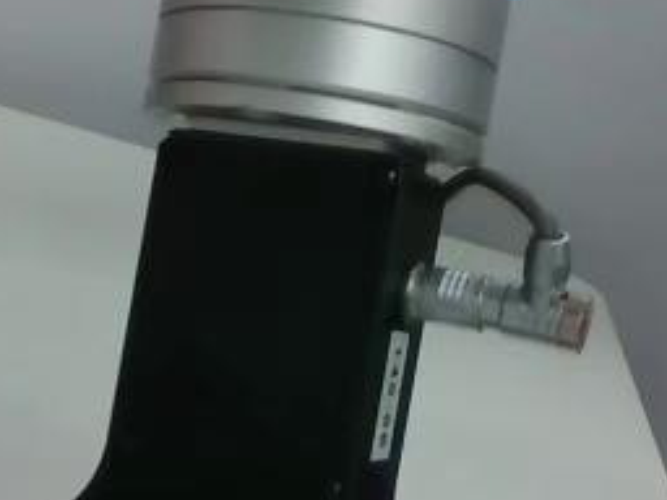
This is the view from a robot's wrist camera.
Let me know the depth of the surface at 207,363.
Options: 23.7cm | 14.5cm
23.7cm
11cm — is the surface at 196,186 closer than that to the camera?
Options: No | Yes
No
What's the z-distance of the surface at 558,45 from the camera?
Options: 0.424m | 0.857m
0.857m
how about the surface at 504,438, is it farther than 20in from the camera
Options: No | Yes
Yes
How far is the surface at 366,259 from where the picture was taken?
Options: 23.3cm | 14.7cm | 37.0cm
23.3cm
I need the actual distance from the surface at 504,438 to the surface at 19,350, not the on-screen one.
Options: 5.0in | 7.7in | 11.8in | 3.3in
7.7in
